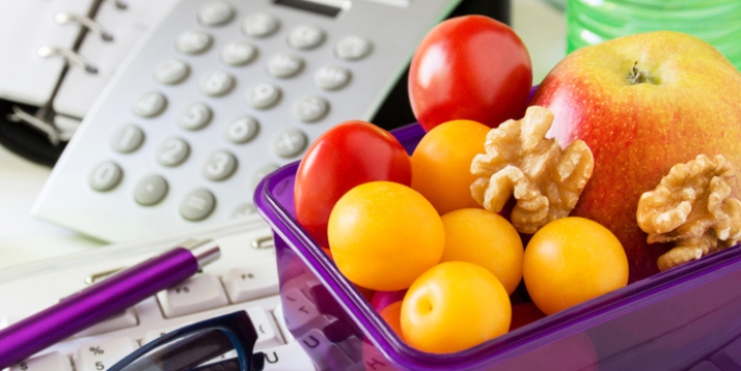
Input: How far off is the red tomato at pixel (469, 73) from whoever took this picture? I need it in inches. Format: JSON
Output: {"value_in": 12.9}
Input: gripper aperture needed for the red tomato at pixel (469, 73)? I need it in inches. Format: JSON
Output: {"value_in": 1.2}
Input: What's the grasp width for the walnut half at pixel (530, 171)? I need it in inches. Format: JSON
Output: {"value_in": 1.2}
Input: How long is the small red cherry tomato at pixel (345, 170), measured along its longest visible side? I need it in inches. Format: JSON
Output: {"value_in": 1.1}
